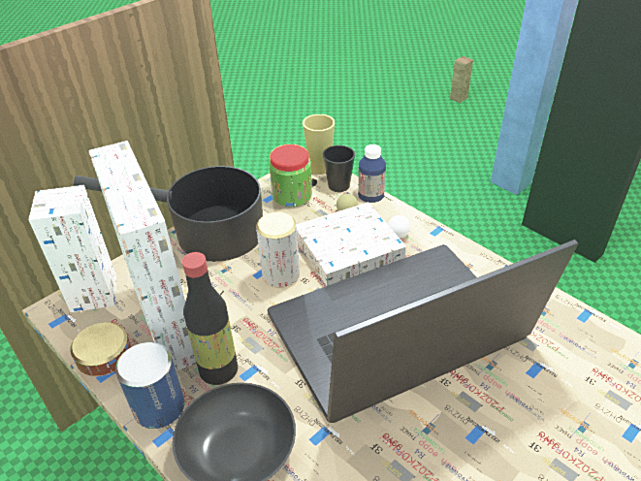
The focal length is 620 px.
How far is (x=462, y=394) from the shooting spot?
0.907 meters

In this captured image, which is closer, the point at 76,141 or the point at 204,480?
the point at 204,480

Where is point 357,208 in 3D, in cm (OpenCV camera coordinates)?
(7.1, -6.1, 119.1)

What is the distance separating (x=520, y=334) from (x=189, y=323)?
50.4cm

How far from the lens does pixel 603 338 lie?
977 mm

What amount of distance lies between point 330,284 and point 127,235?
16.29 inches

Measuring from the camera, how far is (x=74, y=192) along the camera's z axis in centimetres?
96.4

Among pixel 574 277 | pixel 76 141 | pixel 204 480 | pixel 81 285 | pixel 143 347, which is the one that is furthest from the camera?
pixel 574 277

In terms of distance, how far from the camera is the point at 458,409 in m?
0.888

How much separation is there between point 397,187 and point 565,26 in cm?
85.3

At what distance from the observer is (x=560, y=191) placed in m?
2.143

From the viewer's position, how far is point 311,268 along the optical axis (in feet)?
3.668

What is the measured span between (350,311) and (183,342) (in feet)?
0.897

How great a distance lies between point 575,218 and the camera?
215.2 centimetres

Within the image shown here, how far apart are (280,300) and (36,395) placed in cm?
114.4

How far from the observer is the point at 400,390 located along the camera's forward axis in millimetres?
899

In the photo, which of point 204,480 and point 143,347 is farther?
point 143,347

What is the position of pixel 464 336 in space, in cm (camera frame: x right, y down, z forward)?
(20.4, 13.6, 86.6)

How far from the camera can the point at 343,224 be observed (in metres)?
1.157

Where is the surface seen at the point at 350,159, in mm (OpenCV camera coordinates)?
(60, -161, 1235)

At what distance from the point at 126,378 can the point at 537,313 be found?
0.599 metres

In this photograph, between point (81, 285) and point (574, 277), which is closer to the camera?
point (81, 285)

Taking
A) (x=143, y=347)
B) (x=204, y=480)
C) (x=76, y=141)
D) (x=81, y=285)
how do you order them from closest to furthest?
1. (x=204, y=480)
2. (x=143, y=347)
3. (x=81, y=285)
4. (x=76, y=141)
